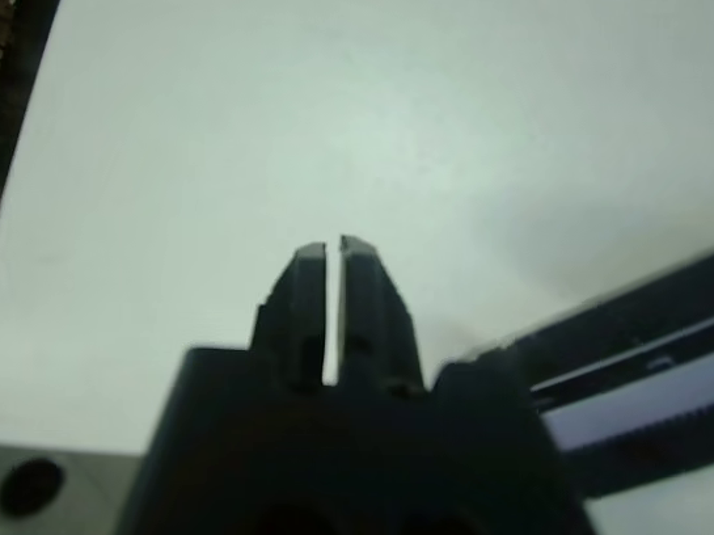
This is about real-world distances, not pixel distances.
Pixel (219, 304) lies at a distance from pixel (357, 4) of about 0.18 meters.
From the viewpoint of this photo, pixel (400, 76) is 0.19 meters away.
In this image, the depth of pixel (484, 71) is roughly 0.18 meters.
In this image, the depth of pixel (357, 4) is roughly 0.21 meters.
